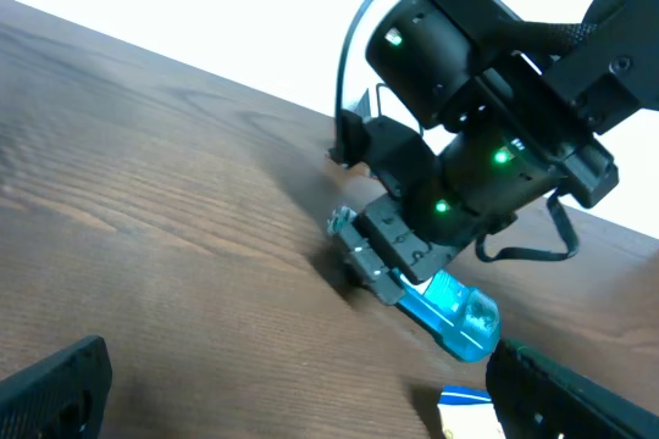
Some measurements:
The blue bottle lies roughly 9.9 inches from the fingertips.
